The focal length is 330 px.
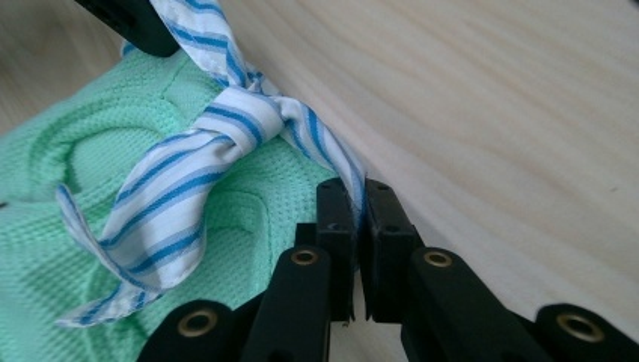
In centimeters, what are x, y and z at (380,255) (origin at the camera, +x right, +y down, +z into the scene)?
(1.4, 1.7, 7.3)

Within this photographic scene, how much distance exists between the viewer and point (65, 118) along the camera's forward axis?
130 mm

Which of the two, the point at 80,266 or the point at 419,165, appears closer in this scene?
the point at 80,266

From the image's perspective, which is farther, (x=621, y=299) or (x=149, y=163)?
(x=621, y=299)

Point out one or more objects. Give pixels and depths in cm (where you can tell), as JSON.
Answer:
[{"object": "striped tie", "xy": [249, 128]}, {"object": "green fabric", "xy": [39, 236], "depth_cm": 9.9}]

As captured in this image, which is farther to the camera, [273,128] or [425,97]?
[425,97]

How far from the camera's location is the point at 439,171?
137mm

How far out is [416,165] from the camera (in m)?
0.139

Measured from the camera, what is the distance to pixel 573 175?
0.433 ft

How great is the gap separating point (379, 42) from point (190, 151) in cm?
12.3

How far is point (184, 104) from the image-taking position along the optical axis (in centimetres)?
12.3

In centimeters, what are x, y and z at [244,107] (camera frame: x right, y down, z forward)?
(-2.1, -2.0, 9.1)

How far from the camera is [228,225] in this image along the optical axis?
0.354 ft

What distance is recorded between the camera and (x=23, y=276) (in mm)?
90

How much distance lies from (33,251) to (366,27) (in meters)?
0.170

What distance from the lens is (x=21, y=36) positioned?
7.56 inches

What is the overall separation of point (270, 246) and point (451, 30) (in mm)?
148
